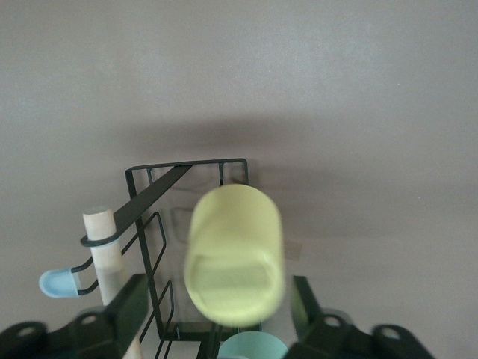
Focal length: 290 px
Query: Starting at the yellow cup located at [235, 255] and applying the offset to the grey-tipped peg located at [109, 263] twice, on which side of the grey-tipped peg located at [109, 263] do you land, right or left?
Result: Left.
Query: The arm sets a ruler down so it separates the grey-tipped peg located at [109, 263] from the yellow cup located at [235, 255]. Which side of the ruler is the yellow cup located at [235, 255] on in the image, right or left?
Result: Right.
